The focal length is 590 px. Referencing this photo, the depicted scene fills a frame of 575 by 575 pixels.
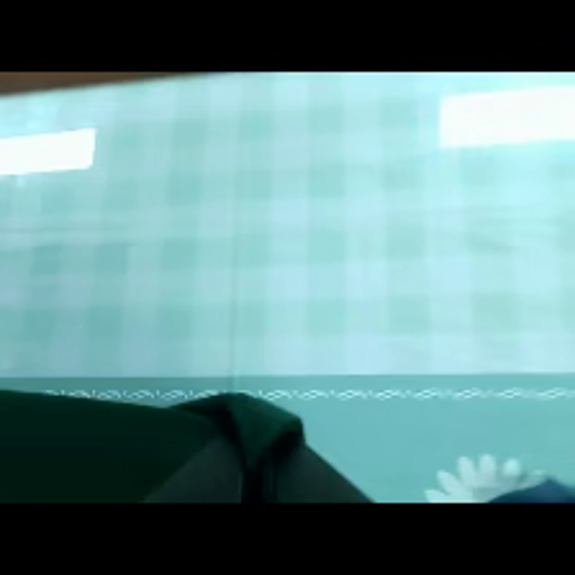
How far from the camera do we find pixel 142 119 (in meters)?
0.71

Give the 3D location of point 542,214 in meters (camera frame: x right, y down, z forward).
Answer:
(0.284, -0.102, 0.572)

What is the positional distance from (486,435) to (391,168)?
288 mm

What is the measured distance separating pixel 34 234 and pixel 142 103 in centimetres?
20.4

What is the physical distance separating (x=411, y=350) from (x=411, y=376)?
25 millimetres

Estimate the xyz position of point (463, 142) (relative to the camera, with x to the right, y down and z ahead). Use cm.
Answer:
(22.1, -18.3, 61.0)

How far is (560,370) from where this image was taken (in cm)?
52.7

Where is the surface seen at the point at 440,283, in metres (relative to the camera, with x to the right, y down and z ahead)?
(0.185, -0.035, 0.571)

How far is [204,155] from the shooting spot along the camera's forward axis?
674 millimetres

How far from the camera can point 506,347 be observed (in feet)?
1.78

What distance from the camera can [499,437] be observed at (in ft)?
1.71

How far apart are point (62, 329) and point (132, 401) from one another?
11.7cm

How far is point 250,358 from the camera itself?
0.58 metres

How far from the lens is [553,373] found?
0.53m

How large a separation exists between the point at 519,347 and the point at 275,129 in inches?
13.74

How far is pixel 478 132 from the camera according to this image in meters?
0.61

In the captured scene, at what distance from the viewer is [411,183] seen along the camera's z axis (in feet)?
2.00

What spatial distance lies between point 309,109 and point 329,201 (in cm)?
11.9
